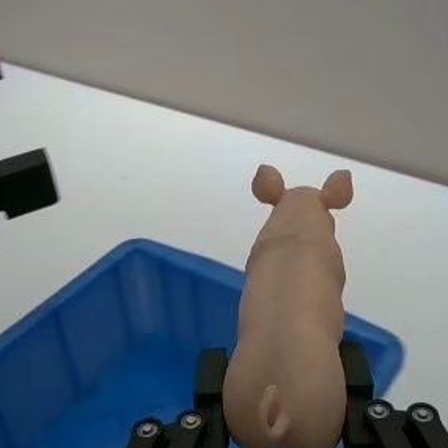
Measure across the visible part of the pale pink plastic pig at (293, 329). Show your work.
Physical size ~ 2.7 cm
Endpoints: (240, 328), (342, 331)
Apparent size = sqrt((342 - 240)**2 + (331 - 328)**2) = 102 px
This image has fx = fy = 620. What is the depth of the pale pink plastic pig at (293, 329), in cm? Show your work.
Depth = focal length * physical size / apparent size = 620 * 2.7 / 102 = 16.4 cm
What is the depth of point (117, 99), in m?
0.693
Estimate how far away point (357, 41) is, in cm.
52.3
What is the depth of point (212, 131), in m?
0.629
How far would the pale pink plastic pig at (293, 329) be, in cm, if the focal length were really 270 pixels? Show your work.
Depth = focal length * physical size / apparent size = 270 * 2.7 / 102 = 7.1 cm
